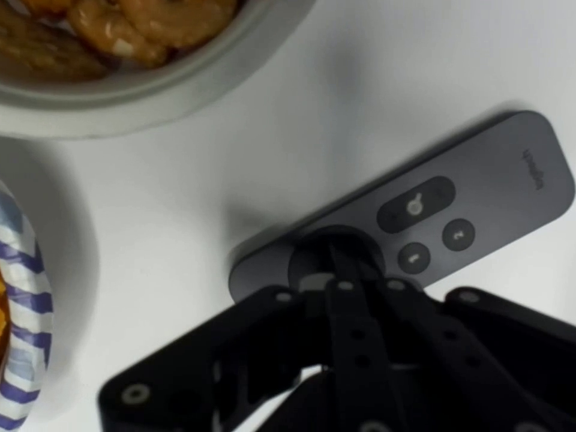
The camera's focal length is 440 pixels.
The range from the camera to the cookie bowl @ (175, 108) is 109 mm.
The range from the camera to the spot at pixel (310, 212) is 177 mm.
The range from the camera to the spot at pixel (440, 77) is 172 mm.
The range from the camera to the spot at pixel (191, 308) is 179 mm.
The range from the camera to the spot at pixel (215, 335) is 102 mm.
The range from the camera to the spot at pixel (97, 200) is 167 mm.
